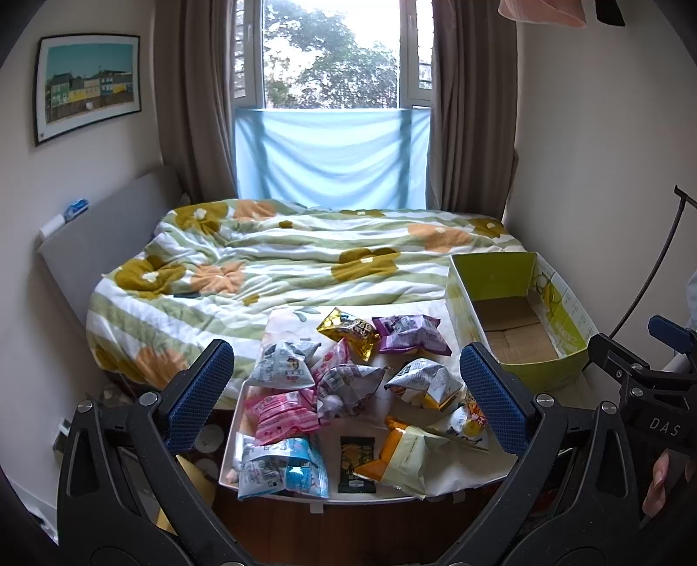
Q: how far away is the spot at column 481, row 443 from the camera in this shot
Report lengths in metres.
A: 0.300 metres.
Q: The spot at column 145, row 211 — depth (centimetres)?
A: 103.4 centimetres, roughly.
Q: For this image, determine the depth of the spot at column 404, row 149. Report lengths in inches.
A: Its depth is about 58.8 inches.
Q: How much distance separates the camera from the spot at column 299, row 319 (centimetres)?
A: It's roughly 58.8 centimetres from the lens.
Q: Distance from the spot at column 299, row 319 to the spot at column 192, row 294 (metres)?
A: Somewhere around 0.609 metres.
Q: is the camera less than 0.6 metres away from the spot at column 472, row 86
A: No.
